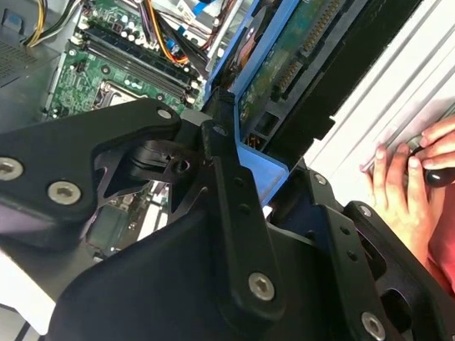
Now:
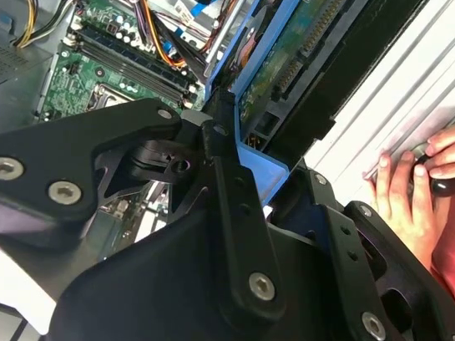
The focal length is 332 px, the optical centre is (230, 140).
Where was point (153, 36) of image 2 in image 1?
[156, 34]
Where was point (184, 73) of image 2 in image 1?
[186, 69]
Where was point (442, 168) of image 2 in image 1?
[435, 159]
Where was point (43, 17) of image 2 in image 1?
[52, 17]
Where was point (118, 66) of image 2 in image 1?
[124, 64]
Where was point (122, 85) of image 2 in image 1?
[127, 82]
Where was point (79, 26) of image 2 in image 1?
[86, 25]
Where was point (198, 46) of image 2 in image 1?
[199, 43]
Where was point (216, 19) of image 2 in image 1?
[217, 17]
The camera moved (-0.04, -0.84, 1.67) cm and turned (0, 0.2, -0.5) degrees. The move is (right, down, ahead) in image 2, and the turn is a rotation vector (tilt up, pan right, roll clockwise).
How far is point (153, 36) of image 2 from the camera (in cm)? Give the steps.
In image 1: (156, 34)
Lens distortion: small
Corrected for the turn = (156, 34) rotated by (0, -0.2, 0.5) degrees = (156, 33)
Disparity in x = 156 − 153 = 3 px, too small to triangulate
Estimated depth ≈ 32.9 cm
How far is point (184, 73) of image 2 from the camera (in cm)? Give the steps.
In image 1: (186, 69)
Lens distortion: small
Corrected for the turn = (186, 69) rotated by (0, -0.2, 0.5) degrees = (185, 69)
Disparity in y = 69 − 73 = -4 px, too small to triangulate
Estimated depth ≈ 38.7 cm
